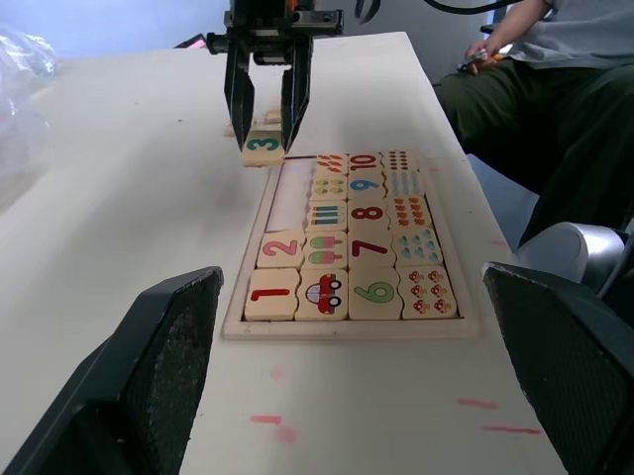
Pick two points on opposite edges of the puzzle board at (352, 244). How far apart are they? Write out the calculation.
Actual size: about 13.1 cm
Edges: (248, 244), (453, 244)
Apparent size = 453 - 248 = 205 px
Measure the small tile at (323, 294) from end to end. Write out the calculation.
Actual size: about 2.7 cm
Edges: (297, 294), (347, 294)
Apparent size = 347 - 297 = 50 px
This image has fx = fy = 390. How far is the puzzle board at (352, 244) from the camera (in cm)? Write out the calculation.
Depth = focal length * actual size / apparent size = 390 * 13.1 / 205 = 24.9 cm
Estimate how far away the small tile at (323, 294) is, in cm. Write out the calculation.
Depth = focal length * actual size / apparent size = 390 * 2.7 / 50 = 21.1 cm
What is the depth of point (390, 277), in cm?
22.0
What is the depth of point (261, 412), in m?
0.170
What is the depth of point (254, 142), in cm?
30.0
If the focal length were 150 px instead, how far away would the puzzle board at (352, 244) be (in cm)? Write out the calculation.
Depth = focal length * actual size / apparent size = 150 * 13.1 / 205 = 9.6 cm
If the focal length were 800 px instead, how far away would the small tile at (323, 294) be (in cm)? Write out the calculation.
Depth = focal length * actual size / apparent size = 800 * 2.7 / 50 = 43.2 cm
